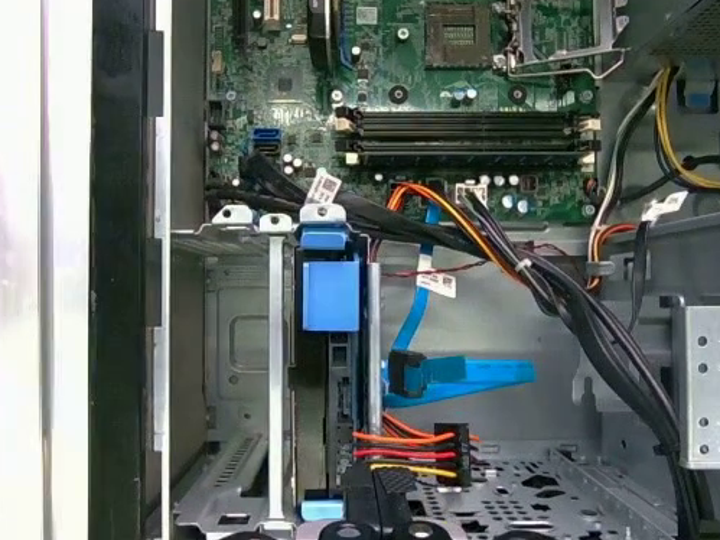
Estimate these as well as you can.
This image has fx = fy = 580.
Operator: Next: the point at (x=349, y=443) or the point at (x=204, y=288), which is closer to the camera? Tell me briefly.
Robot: The point at (x=349, y=443), it seems.
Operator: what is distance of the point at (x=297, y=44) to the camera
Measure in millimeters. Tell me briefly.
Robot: The camera is 359 millimeters from the point at (x=297, y=44).
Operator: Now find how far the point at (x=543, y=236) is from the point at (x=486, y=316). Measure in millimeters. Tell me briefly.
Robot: Roughly 63 millimeters.
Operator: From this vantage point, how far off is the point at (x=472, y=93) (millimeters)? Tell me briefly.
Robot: It's roughly 354 millimeters from the lens.
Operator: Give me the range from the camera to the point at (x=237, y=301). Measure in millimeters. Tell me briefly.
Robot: Depth: 366 millimeters.
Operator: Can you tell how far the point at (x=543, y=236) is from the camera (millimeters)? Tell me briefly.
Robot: Approximately 369 millimeters.
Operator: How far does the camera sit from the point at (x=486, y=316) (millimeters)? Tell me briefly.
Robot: It's roughly 376 millimeters from the lens.
